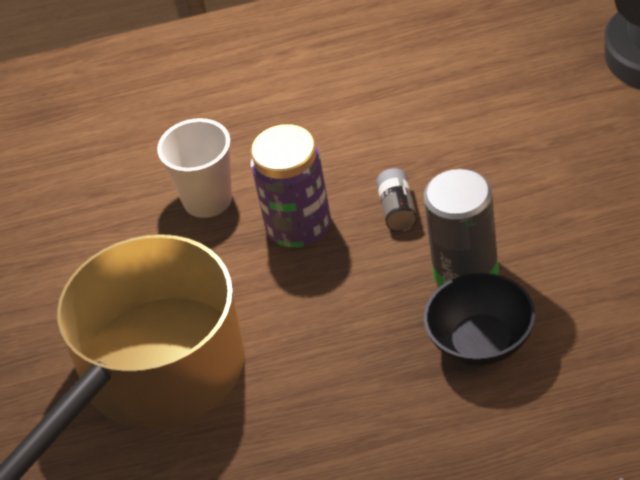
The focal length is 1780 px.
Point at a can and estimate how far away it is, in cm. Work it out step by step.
Position in the image: (460, 225)
Opposite edges: (454, 170), (467, 273)
Size in pixels = √((467 − 454)² + (273 − 170)²) = 104 px
Actual size ≈ 10.4 cm
Distance = focal length × actual size ÷ size in pixels = 1780 × 10.4 ÷ 104 = 178.0 cm
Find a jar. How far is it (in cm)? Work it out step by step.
Position in the image: (290, 186)
Opposite edges: (277, 126), (304, 245)
Size in pixels = √((304 − 277)² + (245 − 126)²) = 122 px
Actual size ≈ 13.0 cm
Distance = focal length × actual size ÷ size in pixels = 1780 × 13.0 ÷ 122 = 189.7 cm
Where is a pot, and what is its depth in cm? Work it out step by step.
Position in the image: (138, 328)
Opposite edges: (77, 269), (131, 426)
Size in pixels = √((131 − 77)² + (426 − 269)²) = 166 px
Actual size ≈ 16.4 cm
Distance = focal length × actual size ÷ size in pixels = 1780 × 16.4 ÷ 166 = 175.9 cm
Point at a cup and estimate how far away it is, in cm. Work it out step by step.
Position in the image: (199, 165)
Opposite edges: (192, 120), (197, 216)
Size in pixels = √((197 − 192)² + (216 − 120)²) = 96 px
Actual size ≈ 10.2 cm
Distance = focal length × actual size ÷ size in pixels = 1780 × 10.2 ÷ 96 = 189.1 cm
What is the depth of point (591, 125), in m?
1.929
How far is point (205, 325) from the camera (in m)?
1.803
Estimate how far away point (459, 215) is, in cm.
170.1
